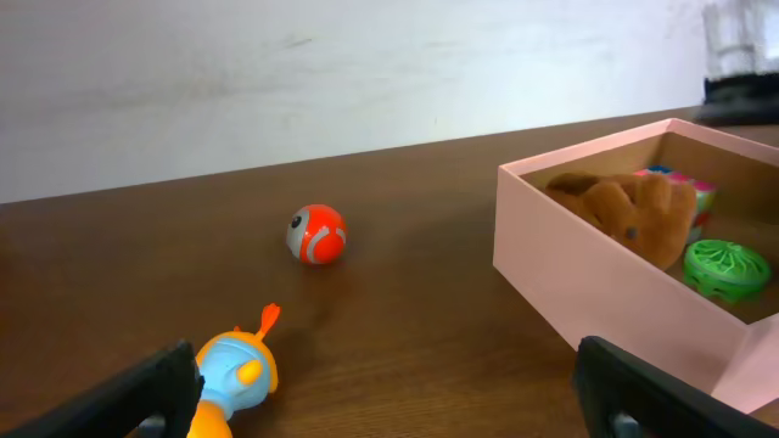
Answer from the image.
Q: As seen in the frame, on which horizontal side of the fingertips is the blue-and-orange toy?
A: left
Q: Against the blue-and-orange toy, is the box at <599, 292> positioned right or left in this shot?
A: right
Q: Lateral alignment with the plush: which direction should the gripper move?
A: right
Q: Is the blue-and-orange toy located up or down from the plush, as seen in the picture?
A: down
